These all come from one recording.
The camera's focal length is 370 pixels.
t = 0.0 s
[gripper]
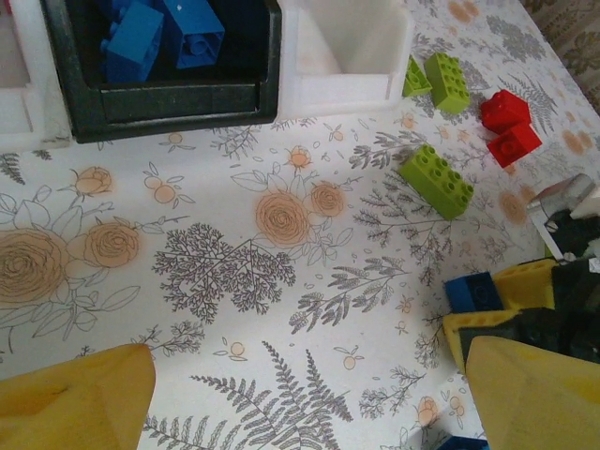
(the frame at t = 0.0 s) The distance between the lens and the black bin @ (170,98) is 8.1 inches.
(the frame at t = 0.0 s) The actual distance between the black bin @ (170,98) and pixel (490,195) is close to 12.3 inches.
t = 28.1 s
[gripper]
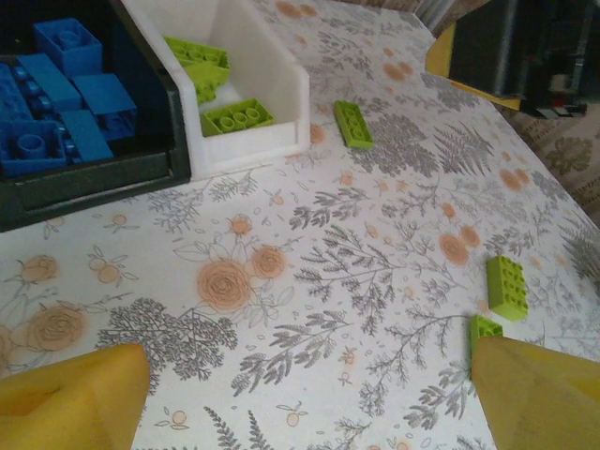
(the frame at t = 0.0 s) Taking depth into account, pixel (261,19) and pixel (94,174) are 5.3 inches apart.
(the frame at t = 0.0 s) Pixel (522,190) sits 15.6 inches from the camera.
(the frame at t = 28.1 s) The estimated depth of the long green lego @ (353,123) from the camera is 16.8 inches.
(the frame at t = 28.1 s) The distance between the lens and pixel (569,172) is 24.9 inches.
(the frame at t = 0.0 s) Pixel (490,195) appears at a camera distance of 14.4 inches.
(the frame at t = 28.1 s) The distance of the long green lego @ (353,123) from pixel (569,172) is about 18.0 inches.
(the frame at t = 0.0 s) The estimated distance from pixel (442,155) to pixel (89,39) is 12.1 inches.
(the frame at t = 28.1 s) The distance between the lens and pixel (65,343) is 8.3 inches.
